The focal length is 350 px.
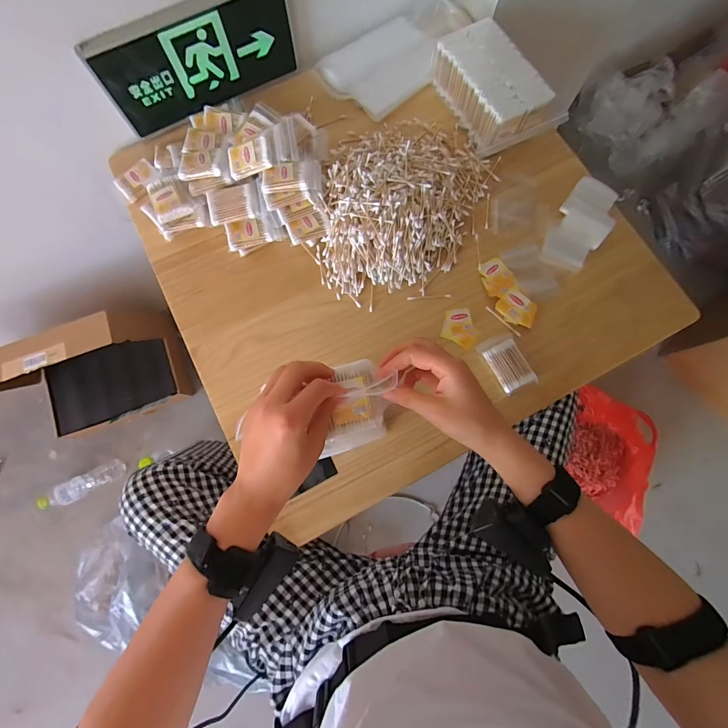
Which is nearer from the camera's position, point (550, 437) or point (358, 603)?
point (358, 603)

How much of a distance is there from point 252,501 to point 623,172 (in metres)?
1.702

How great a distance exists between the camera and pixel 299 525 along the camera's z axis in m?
0.515

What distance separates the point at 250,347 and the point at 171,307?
15.2 centimetres

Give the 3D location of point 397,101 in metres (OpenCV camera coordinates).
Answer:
(0.064, -0.496, 0.665)

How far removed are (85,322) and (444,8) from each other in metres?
0.969

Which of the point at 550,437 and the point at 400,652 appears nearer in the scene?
the point at 400,652

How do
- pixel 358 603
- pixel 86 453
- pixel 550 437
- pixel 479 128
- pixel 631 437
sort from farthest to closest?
pixel 86 453 > pixel 631 437 > pixel 479 128 > pixel 550 437 > pixel 358 603

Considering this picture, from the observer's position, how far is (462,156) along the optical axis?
65.6cm

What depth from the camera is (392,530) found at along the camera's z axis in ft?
3.319

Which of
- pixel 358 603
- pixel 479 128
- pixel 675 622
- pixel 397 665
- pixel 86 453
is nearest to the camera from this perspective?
pixel 675 622

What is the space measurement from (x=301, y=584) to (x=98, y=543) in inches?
29.34

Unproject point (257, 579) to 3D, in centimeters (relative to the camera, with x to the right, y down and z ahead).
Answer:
(-9.6, 19.3, 31.5)

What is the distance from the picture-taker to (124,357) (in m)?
1.003

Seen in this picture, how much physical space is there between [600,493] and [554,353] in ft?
2.410

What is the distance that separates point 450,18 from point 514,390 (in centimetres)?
69.3

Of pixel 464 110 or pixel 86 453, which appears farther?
pixel 86 453

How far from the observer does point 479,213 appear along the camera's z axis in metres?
0.637

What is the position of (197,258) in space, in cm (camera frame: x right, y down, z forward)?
(-29.2, -18.5, 61.7)

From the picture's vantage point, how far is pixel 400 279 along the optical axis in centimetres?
59.9

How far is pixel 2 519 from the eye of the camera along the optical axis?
102.0 cm

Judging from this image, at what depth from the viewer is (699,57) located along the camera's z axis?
1387 mm

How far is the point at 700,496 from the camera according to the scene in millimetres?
1041
